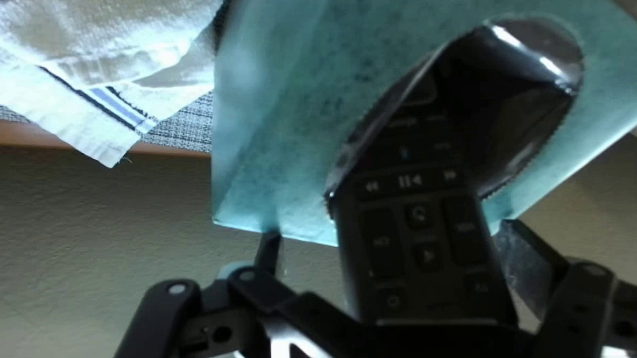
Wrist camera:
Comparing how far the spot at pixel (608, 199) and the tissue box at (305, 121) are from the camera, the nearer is the tissue box at (305, 121).
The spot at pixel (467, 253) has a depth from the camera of 109 millimeters.
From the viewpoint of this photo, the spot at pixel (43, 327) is 255 millimeters away.
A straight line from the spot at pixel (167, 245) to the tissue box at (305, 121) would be 247 millimeters long.
